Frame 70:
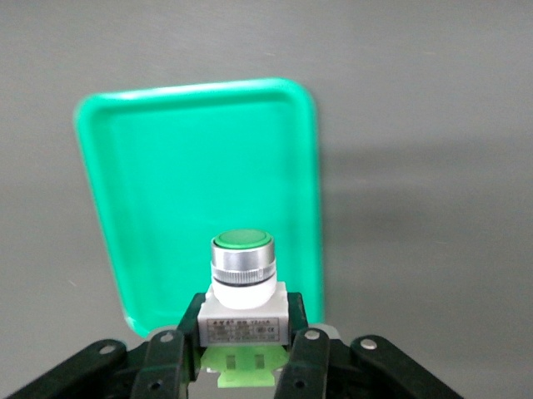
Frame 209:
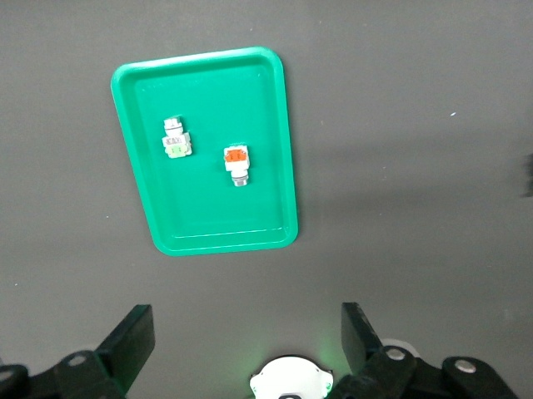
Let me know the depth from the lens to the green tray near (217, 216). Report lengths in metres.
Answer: 0.596 m or so.
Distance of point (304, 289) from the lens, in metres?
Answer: About 0.650 m.
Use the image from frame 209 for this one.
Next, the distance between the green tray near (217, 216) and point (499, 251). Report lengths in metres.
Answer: About 0.531 m, straight-line.
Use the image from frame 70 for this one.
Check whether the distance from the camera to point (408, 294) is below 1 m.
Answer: Yep.
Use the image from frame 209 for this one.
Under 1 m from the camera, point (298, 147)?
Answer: Yep.
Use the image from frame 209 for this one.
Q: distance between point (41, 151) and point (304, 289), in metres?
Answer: My estimate is 0.548 m.
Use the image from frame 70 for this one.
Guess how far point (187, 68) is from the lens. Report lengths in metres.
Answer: Estimated at 0.358 m.
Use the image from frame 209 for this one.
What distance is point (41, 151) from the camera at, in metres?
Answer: Somewhere near 0.561 m.
